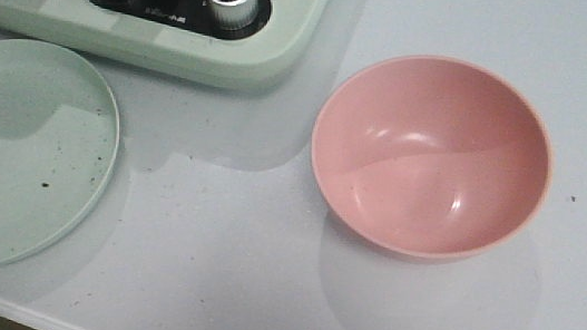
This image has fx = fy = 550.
object width the pink bowl at x=431, y=159:
0.133 m
